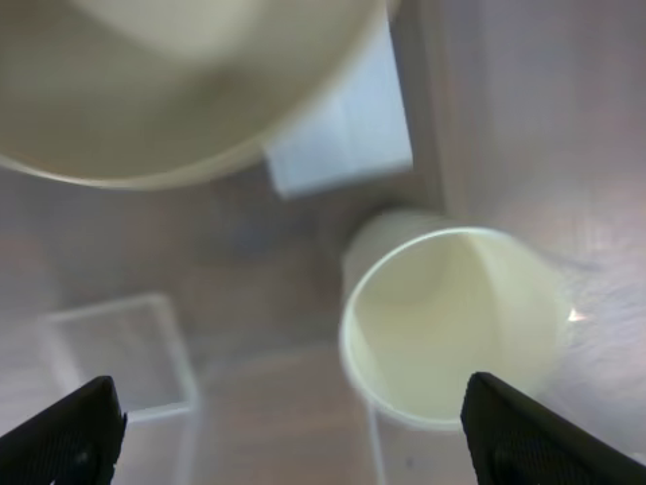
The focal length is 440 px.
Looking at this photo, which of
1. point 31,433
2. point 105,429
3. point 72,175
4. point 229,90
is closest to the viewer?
point 31,433

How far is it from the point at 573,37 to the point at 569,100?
1.12 inches

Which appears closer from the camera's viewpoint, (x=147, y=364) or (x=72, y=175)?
(x=72, y=175)

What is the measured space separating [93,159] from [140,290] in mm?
101

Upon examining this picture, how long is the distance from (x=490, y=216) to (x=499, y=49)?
0.081 m

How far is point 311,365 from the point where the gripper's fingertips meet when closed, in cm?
16.3

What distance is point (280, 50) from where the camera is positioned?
0.161 metres

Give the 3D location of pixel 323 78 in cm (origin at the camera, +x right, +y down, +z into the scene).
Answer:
(0.0, -5.3, 14.2)

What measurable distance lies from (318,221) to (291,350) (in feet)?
0.254

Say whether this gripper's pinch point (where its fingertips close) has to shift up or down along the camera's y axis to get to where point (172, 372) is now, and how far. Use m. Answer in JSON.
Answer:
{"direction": "down", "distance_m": 0.042}

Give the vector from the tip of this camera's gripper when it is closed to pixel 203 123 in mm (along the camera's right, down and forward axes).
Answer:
(-38, -79, 66)

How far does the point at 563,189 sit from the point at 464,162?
5.5 cm

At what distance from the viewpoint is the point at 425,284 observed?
23.2cm

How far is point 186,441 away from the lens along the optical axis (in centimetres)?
26.4

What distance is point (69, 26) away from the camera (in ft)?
0.566

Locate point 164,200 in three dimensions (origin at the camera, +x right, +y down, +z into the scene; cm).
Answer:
(-8.2, -2.2, 22.1)

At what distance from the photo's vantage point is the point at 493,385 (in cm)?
8.7

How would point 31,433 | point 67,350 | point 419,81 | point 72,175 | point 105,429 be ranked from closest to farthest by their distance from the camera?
point 31,433 → point 105,429 → point 72,175 → point 419,81 → point 67,350

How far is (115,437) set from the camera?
90 mm

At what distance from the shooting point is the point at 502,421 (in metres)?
0.081

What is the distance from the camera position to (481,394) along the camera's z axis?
9.0 cm

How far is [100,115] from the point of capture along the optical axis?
16.9cm

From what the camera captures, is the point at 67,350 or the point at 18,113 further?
the point at 67,350

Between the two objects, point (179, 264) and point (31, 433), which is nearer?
point (31, 433)

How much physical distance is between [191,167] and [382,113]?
10.7 centimetres

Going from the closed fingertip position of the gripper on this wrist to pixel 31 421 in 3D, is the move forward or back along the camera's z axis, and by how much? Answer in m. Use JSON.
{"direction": "back", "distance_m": 0.026}

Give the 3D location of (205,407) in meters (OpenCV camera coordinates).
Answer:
(-0.071, 0.099, 0.258)
